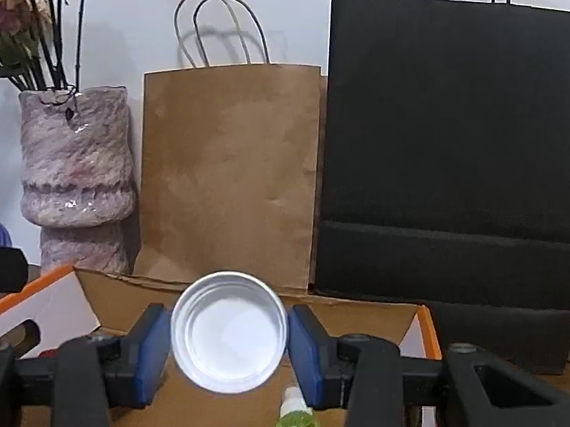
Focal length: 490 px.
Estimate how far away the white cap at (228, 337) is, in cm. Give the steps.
True size ≈ 3.8 cm
Edge pixels: (228, 271), (228, 393)
Size in pixels = 393 - 271 = 122 px
Depth = focal length * true size / size in pixels = 490 * 3.8 / 122 = 15.3 cm
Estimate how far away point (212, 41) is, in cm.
53.6
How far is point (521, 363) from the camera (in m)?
0.372
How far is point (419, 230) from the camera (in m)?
0.393
